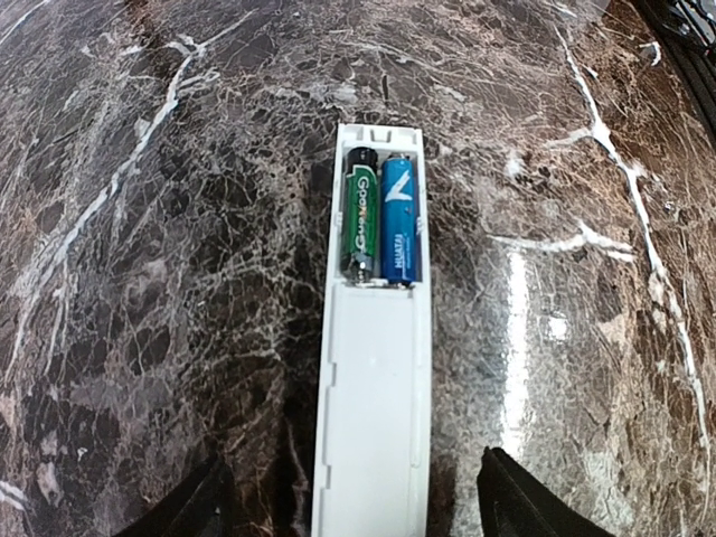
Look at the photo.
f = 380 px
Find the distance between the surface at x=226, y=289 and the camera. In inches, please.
5.0 in
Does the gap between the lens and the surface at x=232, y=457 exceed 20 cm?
no
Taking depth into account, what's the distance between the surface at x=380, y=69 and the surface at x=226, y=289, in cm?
12.5 cm
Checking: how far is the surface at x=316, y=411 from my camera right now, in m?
0.113 m
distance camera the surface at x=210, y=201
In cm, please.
13.8 cm
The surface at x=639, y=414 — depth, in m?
0.111 m
